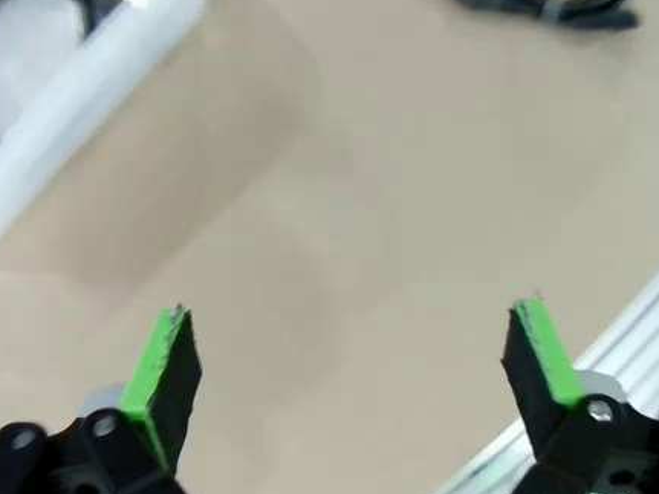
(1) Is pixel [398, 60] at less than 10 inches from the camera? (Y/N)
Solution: N
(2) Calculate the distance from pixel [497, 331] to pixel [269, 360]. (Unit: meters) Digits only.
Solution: 0.165
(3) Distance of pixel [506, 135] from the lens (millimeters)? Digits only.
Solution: 378
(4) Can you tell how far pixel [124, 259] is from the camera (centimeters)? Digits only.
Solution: 38.8
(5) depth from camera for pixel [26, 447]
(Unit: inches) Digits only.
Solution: 3.6
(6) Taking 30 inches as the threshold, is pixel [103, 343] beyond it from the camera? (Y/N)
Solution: N
